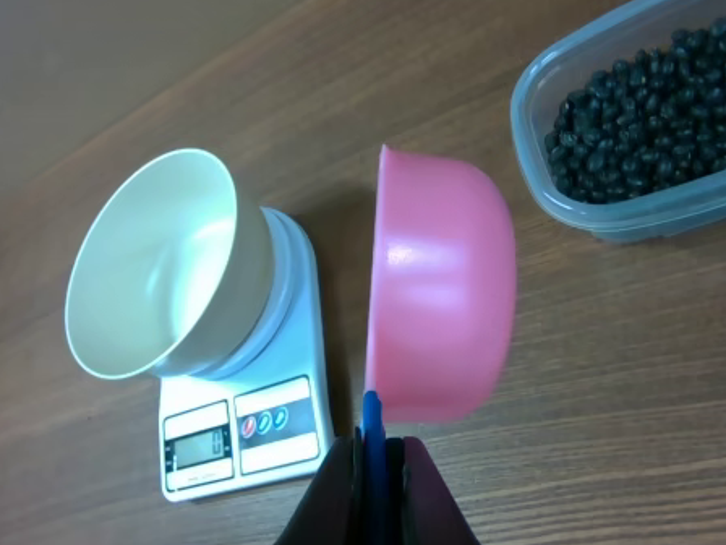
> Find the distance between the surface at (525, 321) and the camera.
It's about 12.3in away.
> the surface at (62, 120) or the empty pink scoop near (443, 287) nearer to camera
The empty pink scoop near (443, 287).
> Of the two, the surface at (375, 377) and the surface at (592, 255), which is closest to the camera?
Pretty sure it's the surface at (375, 377).
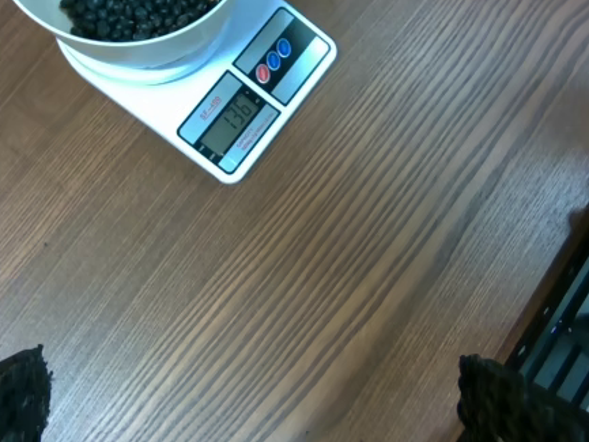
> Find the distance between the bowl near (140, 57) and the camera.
It's about 11.0in away.
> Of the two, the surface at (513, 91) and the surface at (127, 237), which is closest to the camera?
Pretty sure it's the surface at (127, 237).
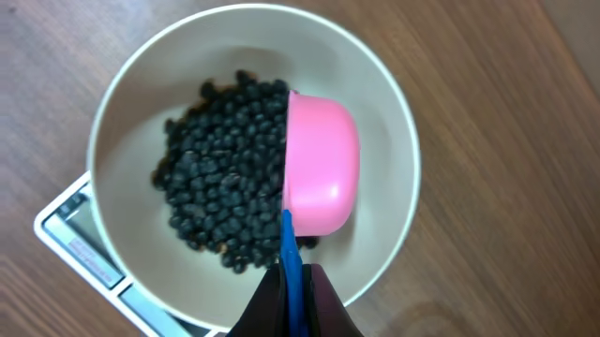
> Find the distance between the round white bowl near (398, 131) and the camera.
It's about 6.9in away.
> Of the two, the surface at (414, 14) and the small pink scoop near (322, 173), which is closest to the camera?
Pretty sure it's the small pink scoop near (322, 173).
